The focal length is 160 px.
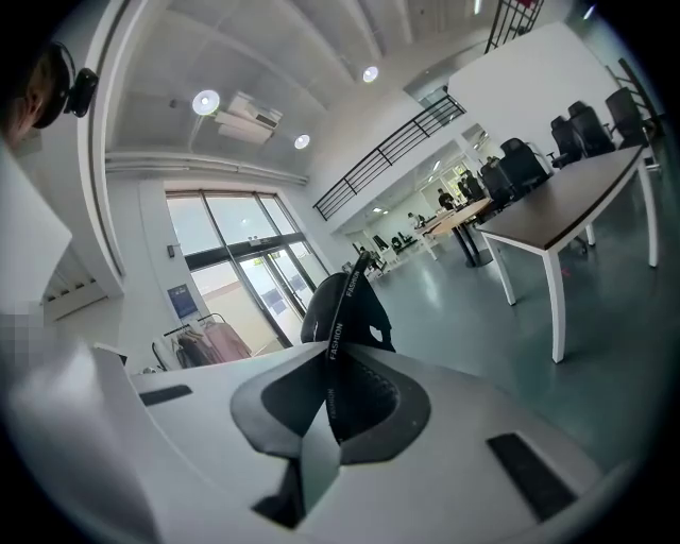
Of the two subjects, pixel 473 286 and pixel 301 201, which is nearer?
pixel 473 286

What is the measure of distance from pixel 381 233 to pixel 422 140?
4.406m

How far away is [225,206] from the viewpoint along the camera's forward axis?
11.021ft

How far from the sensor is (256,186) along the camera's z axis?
162.57 inches

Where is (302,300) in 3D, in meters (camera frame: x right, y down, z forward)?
(-0.835, 0.777, 3.714)

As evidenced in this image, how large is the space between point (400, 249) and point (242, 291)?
21.448 feet

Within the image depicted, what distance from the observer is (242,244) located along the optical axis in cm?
316.3

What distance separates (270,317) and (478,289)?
335.8 cm

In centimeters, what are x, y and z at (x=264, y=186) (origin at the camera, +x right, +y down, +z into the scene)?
(-222.8, -245.3, 433.5)

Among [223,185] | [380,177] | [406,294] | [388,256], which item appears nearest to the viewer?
[406,294]

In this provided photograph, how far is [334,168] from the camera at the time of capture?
5.100 m

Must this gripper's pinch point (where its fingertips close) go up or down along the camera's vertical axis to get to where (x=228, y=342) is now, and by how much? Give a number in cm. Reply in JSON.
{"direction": "down", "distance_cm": 90.3}

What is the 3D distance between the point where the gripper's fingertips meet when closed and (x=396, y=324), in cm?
234.2

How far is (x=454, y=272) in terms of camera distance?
7.700ft

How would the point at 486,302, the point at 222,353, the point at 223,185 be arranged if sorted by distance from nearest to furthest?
the point at 486,302
the point at 222,353
the point at 223,185

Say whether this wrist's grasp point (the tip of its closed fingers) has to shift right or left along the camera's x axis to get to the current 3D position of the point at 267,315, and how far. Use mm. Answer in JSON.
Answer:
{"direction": "left", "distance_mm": 1352}

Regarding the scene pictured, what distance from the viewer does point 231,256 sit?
283.9 cm

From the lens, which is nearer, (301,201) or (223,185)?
(223,185)

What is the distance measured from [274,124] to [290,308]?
165.37 inches

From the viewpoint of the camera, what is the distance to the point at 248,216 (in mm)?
3774

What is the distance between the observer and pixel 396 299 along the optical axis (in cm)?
297.9

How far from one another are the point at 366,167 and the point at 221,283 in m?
5.091

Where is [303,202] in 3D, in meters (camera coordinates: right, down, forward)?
(-1.234, -2.343, 5.504)

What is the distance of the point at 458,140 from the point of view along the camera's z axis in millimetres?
3174

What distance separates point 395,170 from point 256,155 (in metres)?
4.273

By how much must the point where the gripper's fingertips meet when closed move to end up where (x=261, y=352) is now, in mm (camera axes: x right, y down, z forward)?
(-1321, 1440, 2377)

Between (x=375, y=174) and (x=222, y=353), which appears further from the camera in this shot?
(x=375, y=174)
